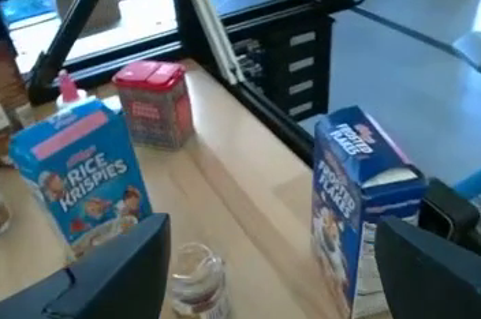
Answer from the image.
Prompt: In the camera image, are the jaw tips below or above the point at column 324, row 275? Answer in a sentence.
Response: The jaw tips appear above the point at column 324, row 275 in the camera image.

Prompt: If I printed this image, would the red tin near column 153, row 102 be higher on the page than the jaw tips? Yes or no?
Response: Yes.

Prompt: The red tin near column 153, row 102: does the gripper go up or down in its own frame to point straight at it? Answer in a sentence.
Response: For pointing at the red tin near column 153, row 102, the required vertical shift in gripper coordinates is down.

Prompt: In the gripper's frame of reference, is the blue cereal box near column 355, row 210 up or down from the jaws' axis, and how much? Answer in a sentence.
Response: For the arm to point straight at the blue cereal box near column 355, row 210, its up/down shift in the tool frame is 2.3 inches down.

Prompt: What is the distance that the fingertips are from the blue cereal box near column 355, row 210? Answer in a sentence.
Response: The gap between the jaw tips and the blue cereal box near column 355, row 210 is about 6.1 inches.

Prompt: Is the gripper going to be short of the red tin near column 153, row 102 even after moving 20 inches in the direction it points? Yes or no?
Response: No.

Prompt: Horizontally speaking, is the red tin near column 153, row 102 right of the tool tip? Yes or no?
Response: No.

